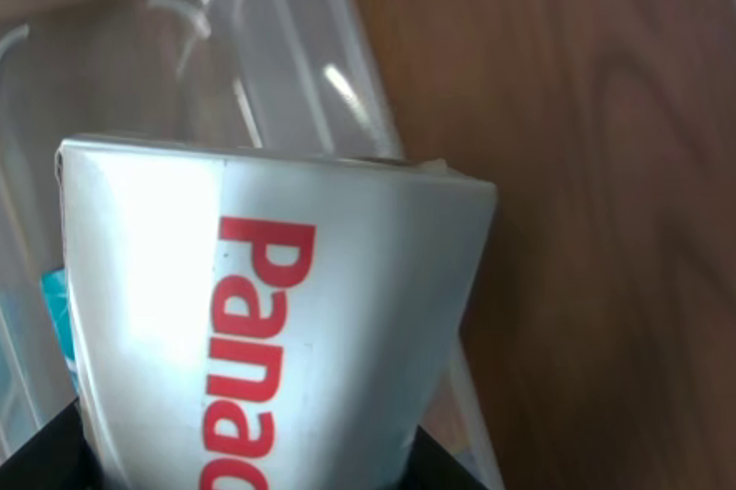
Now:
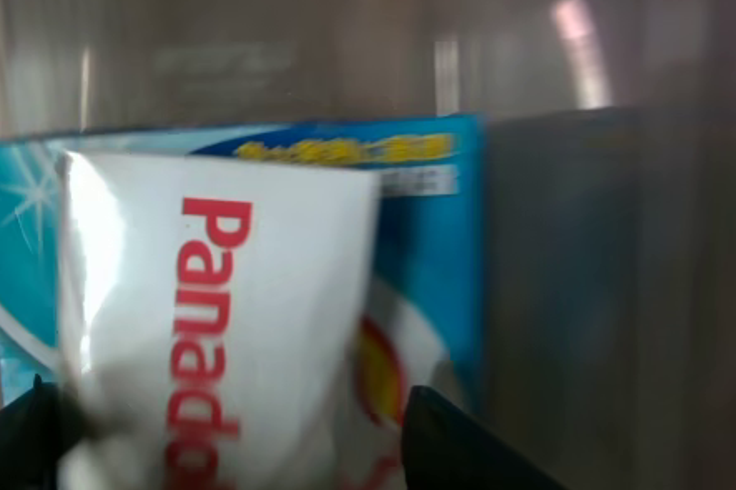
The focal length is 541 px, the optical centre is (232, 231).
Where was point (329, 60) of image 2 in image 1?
hidden
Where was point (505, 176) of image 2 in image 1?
hidden
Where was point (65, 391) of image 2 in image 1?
on the gripper
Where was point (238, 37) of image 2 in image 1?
hidden
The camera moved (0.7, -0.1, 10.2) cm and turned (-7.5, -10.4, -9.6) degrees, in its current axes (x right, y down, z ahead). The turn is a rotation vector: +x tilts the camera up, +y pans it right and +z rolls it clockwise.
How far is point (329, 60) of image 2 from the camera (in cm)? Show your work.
Match in image 1: hidden, so can't triangulate
Estimated depth ≈ 14.1 cm
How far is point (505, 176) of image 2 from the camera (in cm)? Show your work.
Match in image 1: hidden, so can't triangulate
Estimated depth ≈ 14.6 cm
